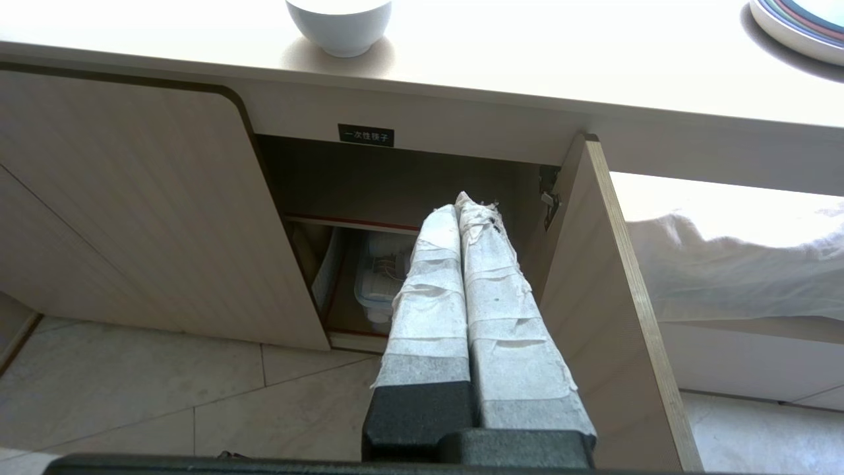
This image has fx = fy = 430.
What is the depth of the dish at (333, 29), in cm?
41.5
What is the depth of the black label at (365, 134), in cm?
52.4
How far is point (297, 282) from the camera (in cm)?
82.6
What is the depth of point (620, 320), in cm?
36.9
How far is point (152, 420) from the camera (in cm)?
110.8
